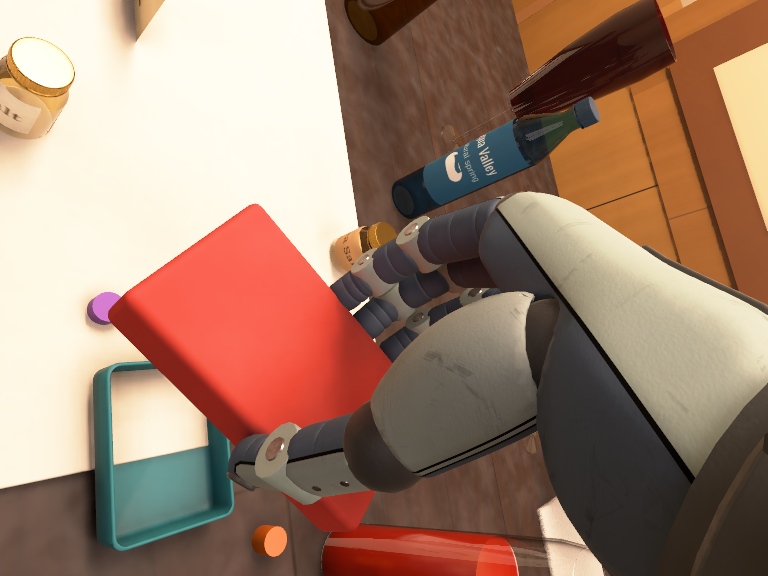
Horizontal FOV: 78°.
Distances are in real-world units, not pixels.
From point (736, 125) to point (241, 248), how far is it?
2.147m

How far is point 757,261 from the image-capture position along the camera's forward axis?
1.676m

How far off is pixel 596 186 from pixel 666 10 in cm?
72.9

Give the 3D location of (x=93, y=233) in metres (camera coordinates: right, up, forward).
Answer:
(-0.258, 0.048, 0.424)

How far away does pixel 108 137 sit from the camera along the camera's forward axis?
1.494 ft

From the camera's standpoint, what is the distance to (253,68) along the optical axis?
617 mm

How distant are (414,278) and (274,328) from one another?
5.2 centimetres

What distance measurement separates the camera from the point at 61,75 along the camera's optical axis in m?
0.362

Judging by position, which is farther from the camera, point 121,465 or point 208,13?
point 208,13

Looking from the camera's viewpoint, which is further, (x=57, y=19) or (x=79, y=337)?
(x=57, y=19)

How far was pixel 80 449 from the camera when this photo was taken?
377 mm

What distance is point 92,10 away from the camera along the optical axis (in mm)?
475

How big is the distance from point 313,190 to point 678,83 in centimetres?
186.9

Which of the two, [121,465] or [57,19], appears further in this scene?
[57,19]

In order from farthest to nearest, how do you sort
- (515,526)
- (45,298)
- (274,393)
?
1. (515,526)
2. (45,298)
3. (274,393)

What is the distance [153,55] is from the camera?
20.22 inches

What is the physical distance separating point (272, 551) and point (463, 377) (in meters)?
0.463

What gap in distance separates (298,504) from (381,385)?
7.2 cm

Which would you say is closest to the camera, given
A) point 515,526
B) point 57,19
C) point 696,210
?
point 57,19

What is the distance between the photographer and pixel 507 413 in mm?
78

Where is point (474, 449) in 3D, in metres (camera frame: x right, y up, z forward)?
(0.016, -0.028, 0.084)

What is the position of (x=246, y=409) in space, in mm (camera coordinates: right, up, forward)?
(-37, -32, 127)

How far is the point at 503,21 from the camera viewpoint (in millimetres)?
1438
